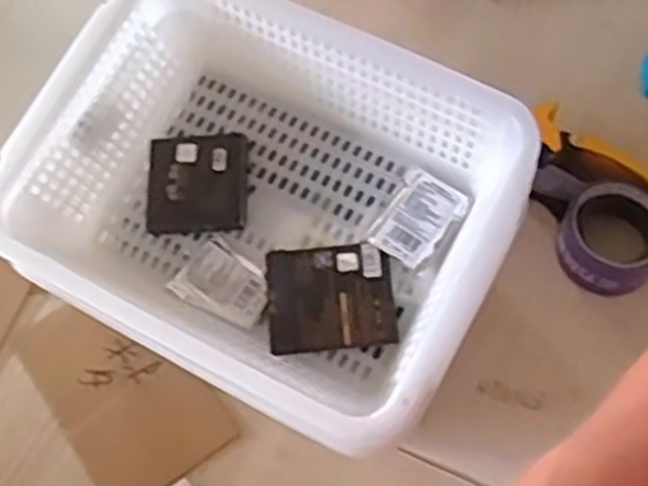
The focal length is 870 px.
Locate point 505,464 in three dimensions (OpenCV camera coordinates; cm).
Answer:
(14.8, 18.1, 70.9)

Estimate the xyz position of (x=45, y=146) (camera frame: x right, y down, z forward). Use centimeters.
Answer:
(-21.2, -7.4, 67.6)

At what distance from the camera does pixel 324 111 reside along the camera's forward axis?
736 mm

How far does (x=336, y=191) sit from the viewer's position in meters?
0.720

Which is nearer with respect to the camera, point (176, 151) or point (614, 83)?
point (176, 151)

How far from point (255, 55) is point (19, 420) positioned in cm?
36.0

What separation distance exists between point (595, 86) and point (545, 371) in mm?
335

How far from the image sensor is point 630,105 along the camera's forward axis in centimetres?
87.5

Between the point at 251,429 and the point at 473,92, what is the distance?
1.063 ft

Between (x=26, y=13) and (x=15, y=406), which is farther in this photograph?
(x=26, y=13)

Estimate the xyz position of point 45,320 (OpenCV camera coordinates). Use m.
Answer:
(-0.241, 0.067, 0.773)

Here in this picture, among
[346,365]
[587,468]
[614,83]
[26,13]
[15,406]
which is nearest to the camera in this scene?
[587,468]

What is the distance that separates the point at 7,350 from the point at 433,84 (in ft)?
1.401

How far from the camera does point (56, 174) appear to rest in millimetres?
693

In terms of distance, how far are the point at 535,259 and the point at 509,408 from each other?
0.139m

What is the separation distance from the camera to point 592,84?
905mm

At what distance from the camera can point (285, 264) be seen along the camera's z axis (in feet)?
2.284

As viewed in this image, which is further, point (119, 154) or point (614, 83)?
point (614, 83)

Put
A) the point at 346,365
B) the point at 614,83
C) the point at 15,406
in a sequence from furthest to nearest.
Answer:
the point at 614,83 > the point at 15,406 > the point at 346,365

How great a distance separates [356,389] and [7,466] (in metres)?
0.296

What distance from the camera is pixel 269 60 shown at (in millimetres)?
718

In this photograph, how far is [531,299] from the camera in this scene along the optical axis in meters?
0.763

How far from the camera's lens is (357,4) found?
94.3cm
